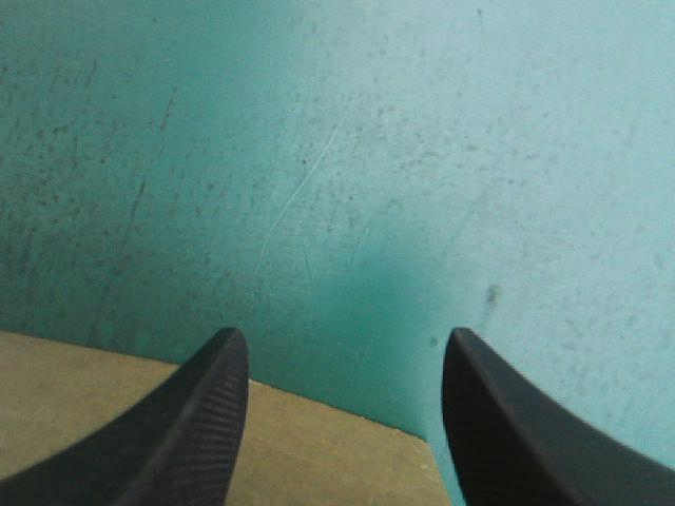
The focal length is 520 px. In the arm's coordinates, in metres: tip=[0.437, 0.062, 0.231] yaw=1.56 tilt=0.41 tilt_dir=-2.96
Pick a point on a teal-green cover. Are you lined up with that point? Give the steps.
Teal-green cover: pixel (317, 158)
Where the gripper would land: (360, 301)
Offset right in the picture ≈ -0.024 m
Offset up in the picture ≈ 0.074 m
Picture right, in the arm's axes = (cos(yaw), sin(yaw)) = (cos(1.56), sin(1.56)) = (0.011, 1.000)
Picture up, in the arm's axes = (-sin(yaw), cos(yaw)) = (-1.000, 0.011)
Move = offset right · picture right + offset up · picture up = -0.024 · (0.011, 1.000) + 0.074 · (-1.000, 0.011) = (-0.074, -0.023) m
New position = tip + move = (0.437, 0.062) + (-0.074, -0.023) = (0.363, 0.039) m
Distance to move = √((-0.074)² + (-0.023)²) = 0.077 m
Lined up (within 0.02 m)? 0.077 ≥ 0.02, so no
